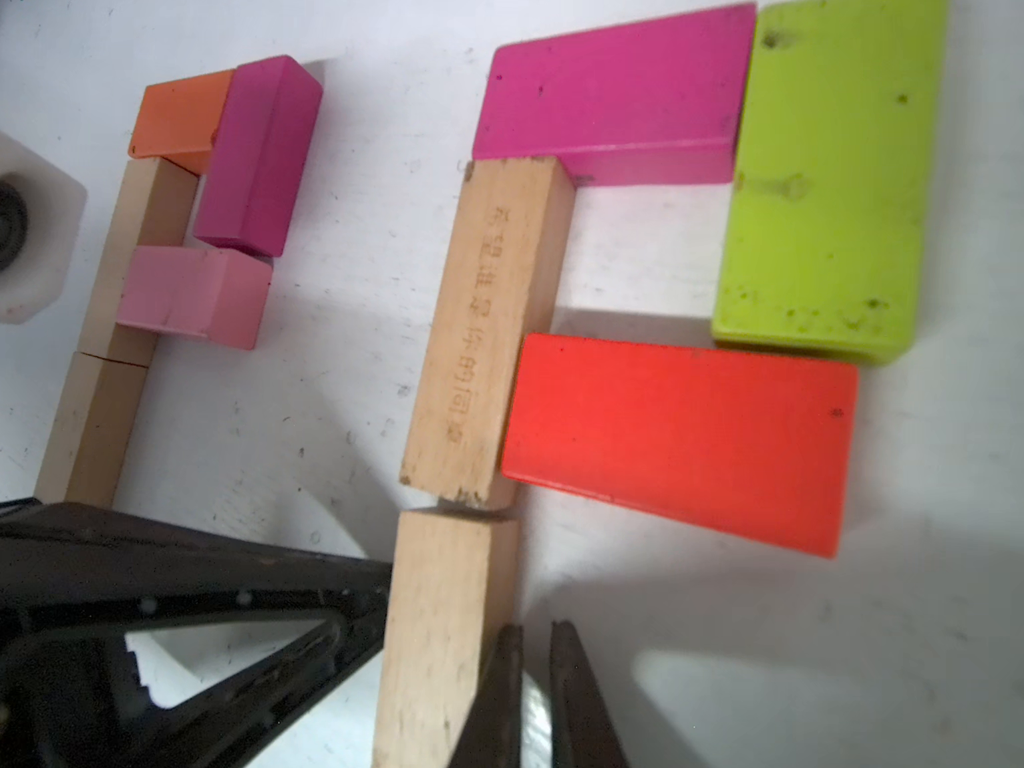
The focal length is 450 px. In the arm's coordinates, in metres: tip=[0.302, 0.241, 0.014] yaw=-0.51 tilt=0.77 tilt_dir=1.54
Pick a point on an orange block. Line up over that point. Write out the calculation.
Orange block: at (176, 124)
Going straight down, the gripper lands at: (548, 640)
Gap right in the picture ≈ -0.145 m
Gap up in the picture ≈ 0.156 m
Picture right, in the arm's axes = (cos(yaw), sin(yaw)) = (cos(-0.51), sin(-0.51)) = (0.873, -0.488)
Picture up, in the arm's axes = (-sin(yaw), cos(yaw)) = (0.488, 0.873)
Move = gap right × picture right + gap up × picture up = -0.145 × (0.873, -0.488) + 0.156 × (0.488, 0.873) = (-0.050, 0.207) m
Target = tip + move = (0.302, 0.241) + (-0.050, 0.207) = (0.252, 0.448) m
Length of the move = √((-0.050)² + 0.207²) = 0.213 m
Lined up already (within 0.02 m)? 0.213 ≥ 0.02, so no
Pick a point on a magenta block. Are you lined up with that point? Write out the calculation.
Magenta block: at (274, 93)
Going straight down, the gripper lands at: (548, 640)
Gap right in the picture ≈ -0.087 m
Gap up in the picture ≈ 0.148 m
Picture right, in the arm's axes = (cos(yaw), sin(yaw)) = (cos(-0.51), sin(-0.51)) = (0.873, -0.488)
Picture up, in the arm's axes = (-sin(yaw), cos(yaw)) = (0.488, 0.873)
Move = gap right × picture right + gap up × picture up = -0.087 × (0.873, -0.488) + 0.148 × (0.488, 0.873) = (-0.004, 0.172) m
Target = tip + move = (0.302, 0.241) + (-0.004, 0.172) = (0.298, 0.413) m
Length of the move = √((-0.004)² + 0.172²) = 0.172 m
Lined up (within 0.02 m)? 0.172 ≥ 0.02, so no
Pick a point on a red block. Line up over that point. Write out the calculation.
Red block: at (711, 439)
Going straight down, the gripper lands at: (548, 640)
Gap right in the picture ≈ 0.038 m
Gap up in the picture ≈ 0.039 m
Picture right, in the arm's axes = (cos(yaw), sin(yaw)) = (cos(-0.51), sin(-0.51)) = (0.873, -0.488)
Picture up, in the arm's axes = (-sin(yaw), cos(yaw)) = (0.488, 0.873)
Move = gap right × picture right + gap up × picture up = 0.038 × (0.873, -0.488) + 0.039 × (0.488, 0.873) = (0.052, 0.016) m
Target = tip + move = (0.302, 0.241) + (0.052, 0.016) = (0.354, 0.257) m
Length of the move = √(0.052² + 0.016²) = 0.054 m
Lined up already (within 0.02 m)? 0.054 ≥ 0.02, so no
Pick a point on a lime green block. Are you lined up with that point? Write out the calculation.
Lime green block: at (822, 255)
Going straight down, the gripper lands at: (548, 640)
Gap right in the picture ≈ 0.057 m
Gap up in the picture ≈ 0.068 m
Picture right, in the arm's axes = (cos(yaw), sin(yaw)) = (cos(-0.51), sin(-0.51)) = (0.873, -0.488)
Picture up, in the arm's axes = (-sin(yaw), cos(yaw)) = (0.488, 0.873)
Move = gap right × picture right + gap up × picture up = 0.057 × (0.873, -0.488) + 0.068 × (0.488, 0.873) = (0.083, 0.032) m
Target = tip + move = (0.302, 0.241) + (0.083, 0.032) = (0.385, 0.273) m
Length of the move = √(0.083² + 0.032²) = 0.089 m
Lined up (within 0.02 m)? 0.089 ≥ 0.02, so no
